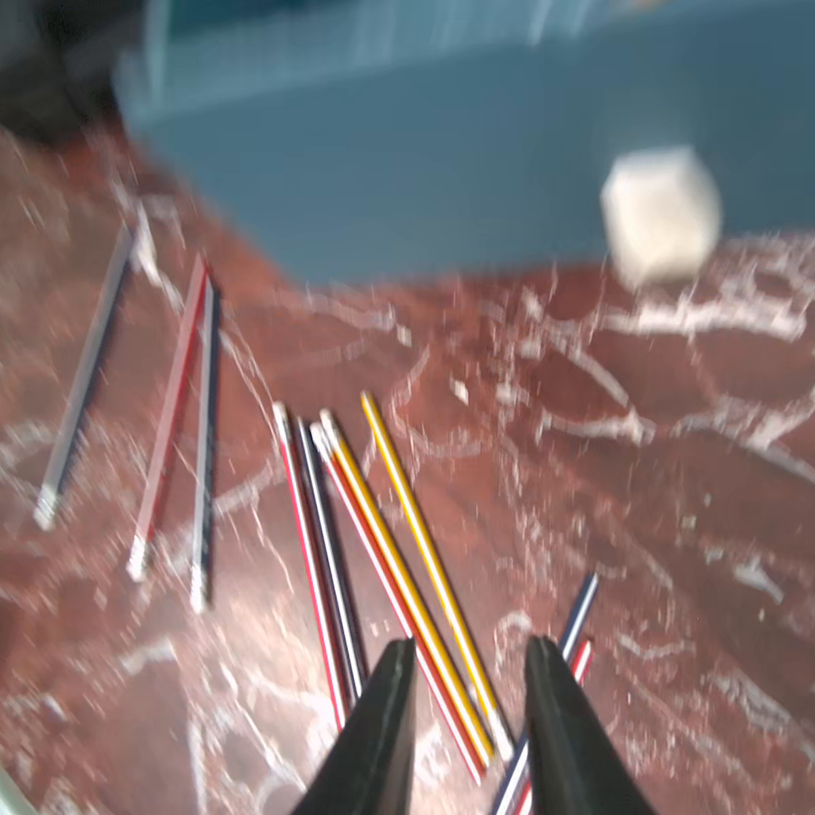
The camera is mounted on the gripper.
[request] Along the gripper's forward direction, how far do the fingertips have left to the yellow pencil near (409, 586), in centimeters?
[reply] 11.6 cm
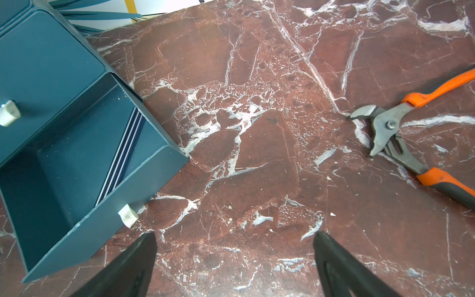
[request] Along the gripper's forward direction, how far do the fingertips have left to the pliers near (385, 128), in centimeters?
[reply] 13.5 cm
